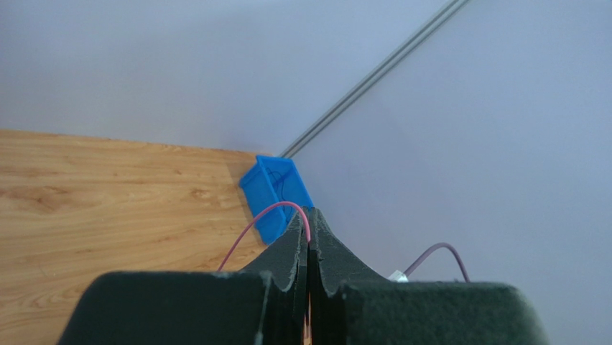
<question>Report the depth difference of point (291, 135) with respect to point (595, 172). [centimeters]</question>
<answer>43.0 cm</answer>
<question>How much distance separates the camera from point (151, 147)? [centimeters]</question>
<answer>77.7 cm</answer>
<question>Please tell me the depth of point (95, 33) as seen from the camera. [centimeters]</question>
<answer>49.2 cm</answer>
<question>how far is point (151, 147) from point (95, 33) in real life
[centimeters]</question>
<answer>33.0 cm</answer>
<question>Which one is farther, camera-wise: point (486, 47) or point (80, 34)?</question>
<answer>point (486, 47)</answer>
<question>What is the depth value of point (380, 144)? [centimeters]</question>
<answer>96.2 cm</answer>
